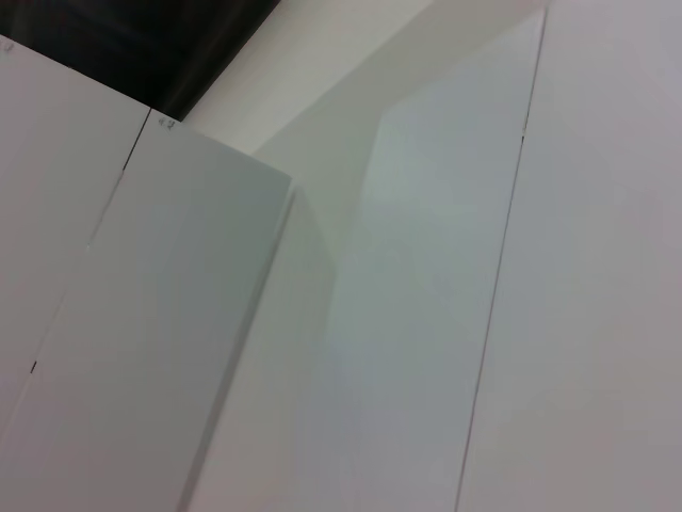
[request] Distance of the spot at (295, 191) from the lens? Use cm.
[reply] About 147.7cm
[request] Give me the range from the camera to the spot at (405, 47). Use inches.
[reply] About 49.4in
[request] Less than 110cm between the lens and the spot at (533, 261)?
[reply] Yep
